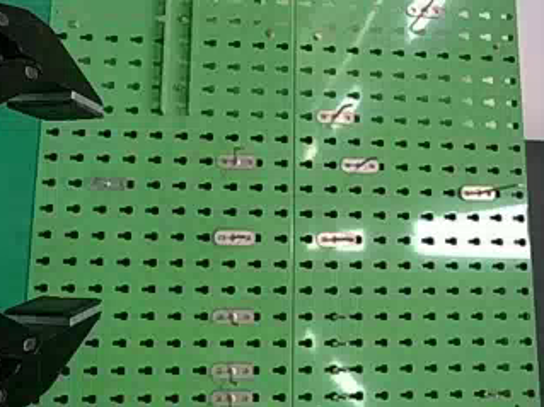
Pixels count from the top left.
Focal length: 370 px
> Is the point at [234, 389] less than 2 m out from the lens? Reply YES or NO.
YES
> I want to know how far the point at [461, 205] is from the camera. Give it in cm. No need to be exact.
83 cm or so.
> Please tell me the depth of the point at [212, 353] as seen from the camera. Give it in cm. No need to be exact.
It's 74 cm away.
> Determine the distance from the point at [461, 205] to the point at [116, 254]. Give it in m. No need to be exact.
Roughly 0.75 m in a straight line.
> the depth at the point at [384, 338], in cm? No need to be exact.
It's 78 cm away.
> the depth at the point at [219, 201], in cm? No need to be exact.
That's 77 cm.
